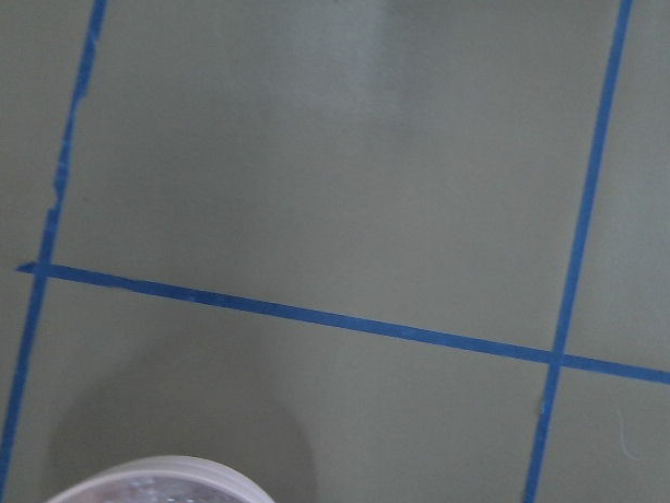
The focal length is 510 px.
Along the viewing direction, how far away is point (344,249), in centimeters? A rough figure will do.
39 centimeters
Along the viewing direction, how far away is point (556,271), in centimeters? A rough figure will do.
40 centimeters
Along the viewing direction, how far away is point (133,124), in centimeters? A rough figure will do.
38 centimeters
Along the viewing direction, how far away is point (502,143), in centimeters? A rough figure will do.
40 centimeters
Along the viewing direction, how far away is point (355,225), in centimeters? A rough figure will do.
39 centimeters
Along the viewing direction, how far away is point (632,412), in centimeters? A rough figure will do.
41 centimeters
